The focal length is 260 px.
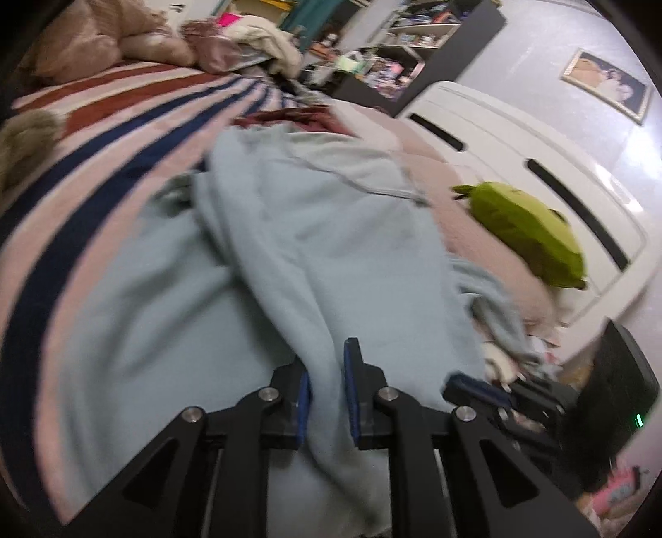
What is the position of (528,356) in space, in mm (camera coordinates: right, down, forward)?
(340, 131, 321)

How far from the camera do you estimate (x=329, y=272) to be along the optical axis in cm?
20.4

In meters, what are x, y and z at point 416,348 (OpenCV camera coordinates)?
(0.074, 0.058, 0.202)

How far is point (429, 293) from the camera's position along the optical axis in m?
0.257

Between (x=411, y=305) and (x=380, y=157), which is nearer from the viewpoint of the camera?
(x=411, y=305)

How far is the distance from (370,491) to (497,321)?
0.329 metres

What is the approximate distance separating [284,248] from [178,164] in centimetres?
15.9

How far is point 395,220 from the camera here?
0.934ft

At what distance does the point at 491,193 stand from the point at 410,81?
1241mm

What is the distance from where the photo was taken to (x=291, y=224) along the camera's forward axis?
0.210 meters

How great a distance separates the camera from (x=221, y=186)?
166 mm

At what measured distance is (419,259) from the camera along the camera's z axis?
282 mm

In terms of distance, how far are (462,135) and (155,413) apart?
132.6cm

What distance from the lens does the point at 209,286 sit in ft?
0.441

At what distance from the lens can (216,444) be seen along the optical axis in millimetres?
63

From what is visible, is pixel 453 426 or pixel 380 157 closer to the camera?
pixel 453 426

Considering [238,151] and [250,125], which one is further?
[250,125]

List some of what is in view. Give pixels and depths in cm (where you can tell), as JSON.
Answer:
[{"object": "pale blue garment", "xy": [314, 232], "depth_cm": 22.2}, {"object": "striped bed", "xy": [104, 136]}]
